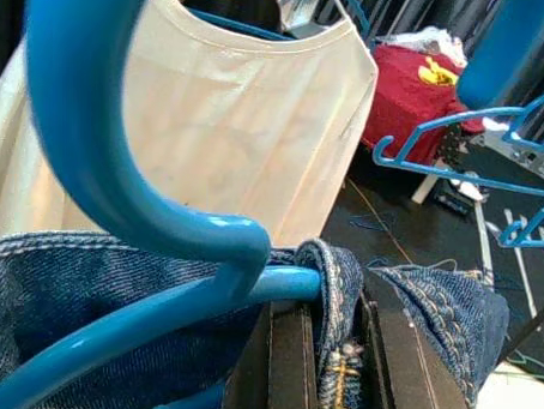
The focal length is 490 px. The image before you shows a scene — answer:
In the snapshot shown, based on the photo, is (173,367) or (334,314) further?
(173,367)

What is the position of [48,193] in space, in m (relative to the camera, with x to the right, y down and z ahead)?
(-0.190, -0.009, 0.416)

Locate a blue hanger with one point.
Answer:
(128, 305)

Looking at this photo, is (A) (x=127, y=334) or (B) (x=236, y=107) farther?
(B) (x=236, y=107)

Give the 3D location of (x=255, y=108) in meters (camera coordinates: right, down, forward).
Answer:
(-0.016, -0.098, 0.503)

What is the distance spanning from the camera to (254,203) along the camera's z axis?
1.852ft

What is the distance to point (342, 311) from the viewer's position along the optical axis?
8.3 centimetres

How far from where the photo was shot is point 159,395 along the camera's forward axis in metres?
0.118

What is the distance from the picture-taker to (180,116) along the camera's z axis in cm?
47.0

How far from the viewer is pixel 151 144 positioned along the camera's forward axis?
473 millimetres

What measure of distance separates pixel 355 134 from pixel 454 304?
0.469m

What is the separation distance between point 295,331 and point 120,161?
0.131ft

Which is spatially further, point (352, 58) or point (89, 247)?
point (352, 58)

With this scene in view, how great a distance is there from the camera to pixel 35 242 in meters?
0.097

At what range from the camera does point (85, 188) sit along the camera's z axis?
55 mm

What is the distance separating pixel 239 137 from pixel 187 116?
0.208 ft

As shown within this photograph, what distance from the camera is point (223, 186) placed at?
53.3 centimetres

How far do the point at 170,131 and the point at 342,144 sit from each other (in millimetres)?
200
